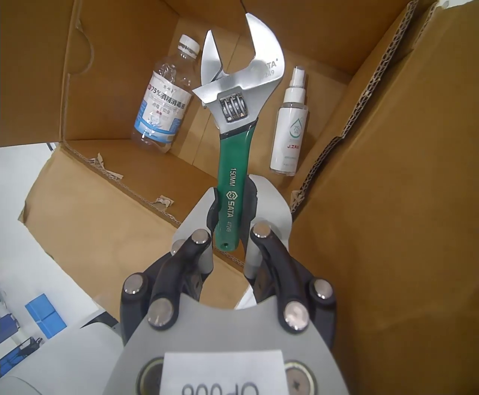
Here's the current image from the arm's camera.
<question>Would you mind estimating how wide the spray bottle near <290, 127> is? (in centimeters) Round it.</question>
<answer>About 4 cm.</answer>
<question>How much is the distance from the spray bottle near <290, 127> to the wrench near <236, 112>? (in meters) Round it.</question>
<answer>About 0.16 m.</answer>
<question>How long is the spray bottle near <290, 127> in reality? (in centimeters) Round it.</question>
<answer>About 14 cm.</answer>
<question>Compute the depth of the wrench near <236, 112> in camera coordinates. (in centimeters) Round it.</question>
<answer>About 10 cm.</answer>
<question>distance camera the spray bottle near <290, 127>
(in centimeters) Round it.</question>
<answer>About 24 cm.</answer>
